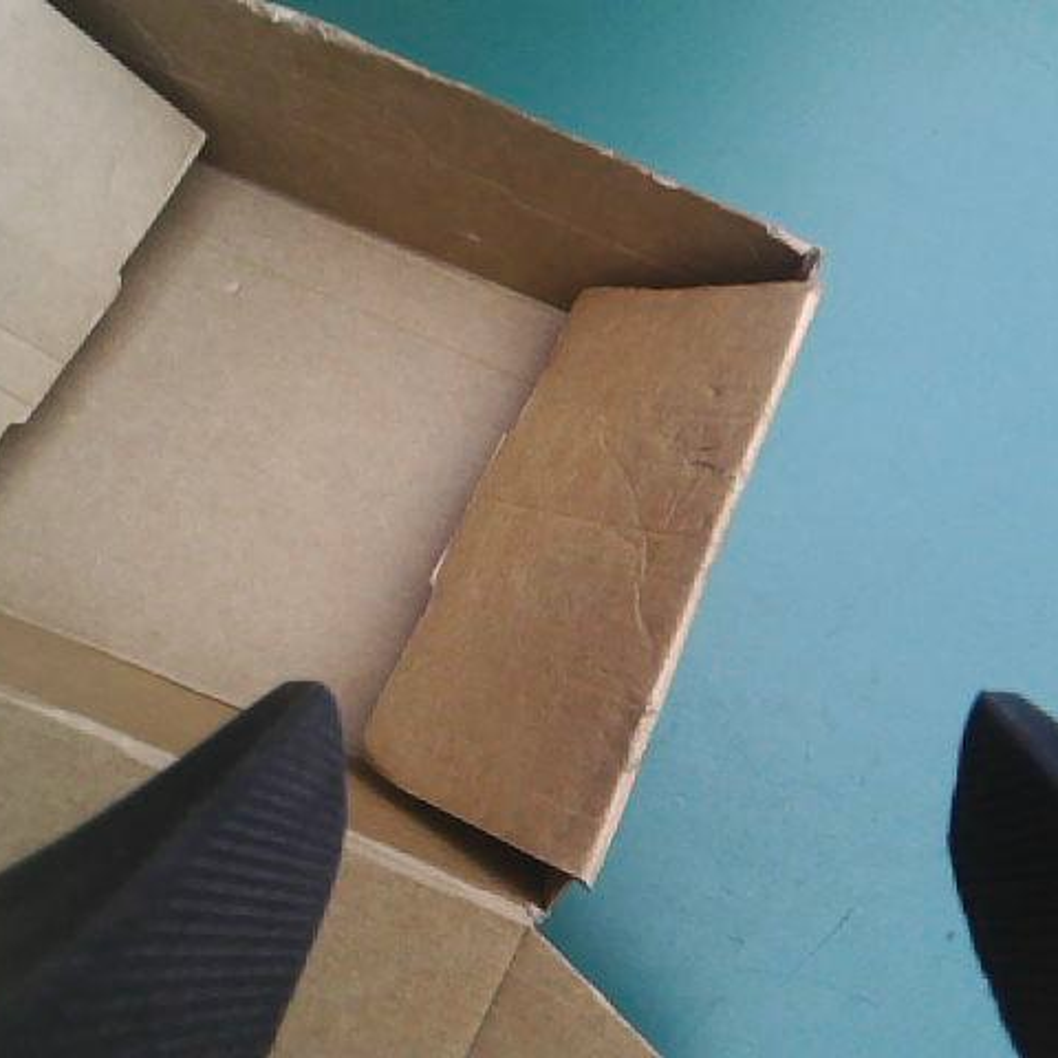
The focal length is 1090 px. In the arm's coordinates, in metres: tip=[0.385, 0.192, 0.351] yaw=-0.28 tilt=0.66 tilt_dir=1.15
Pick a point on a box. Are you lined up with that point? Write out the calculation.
Box: at (400, 430)
Spot straight below the gripper: (568, 786)
Offset right in the picture ≈ -0.062 m
Offset up in the picture ≈ 0.124 m
Picture right, in the arm's axes = (cos(yaw), sin(yaw)) = (cos(-0.28), sin(-0.28)) = (0.961, -0.276)
Picture up, in the arm's axes = (-sin(yaw), cos(yaw)) = (0.276, 0.961)
Move = offset right * picture right + offset up * picture up = -0.062 * (0.961, -0.276) + 0.124 * (0.276, 0.961) = (-0.025, 0.136) m
Target = tip + move = (0.385, 0.192) + (-0.025, 0.136) = (0.360, 0.328) m
Length of the move = sqrt((-0.025)^2 + 0.136^2) = 0.138 m
Lined up (within 0.02 m)? 0.138 >= 0.02, so no
